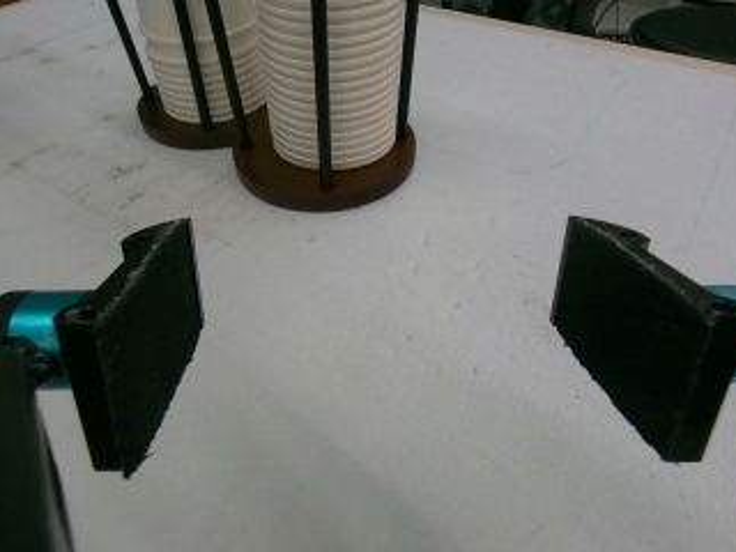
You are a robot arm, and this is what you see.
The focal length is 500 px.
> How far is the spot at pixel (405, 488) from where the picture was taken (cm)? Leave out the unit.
16.4
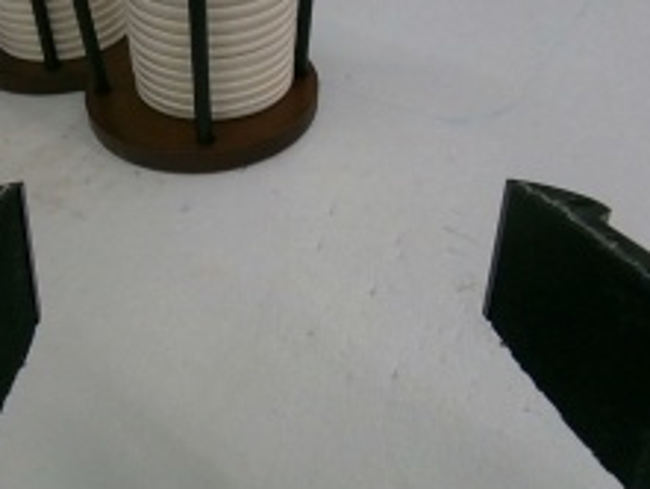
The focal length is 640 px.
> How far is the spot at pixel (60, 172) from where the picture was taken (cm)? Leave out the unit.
25.8
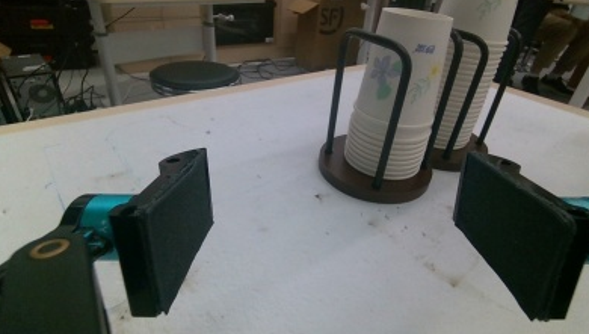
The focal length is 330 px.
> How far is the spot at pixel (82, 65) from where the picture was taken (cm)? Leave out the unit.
210.9
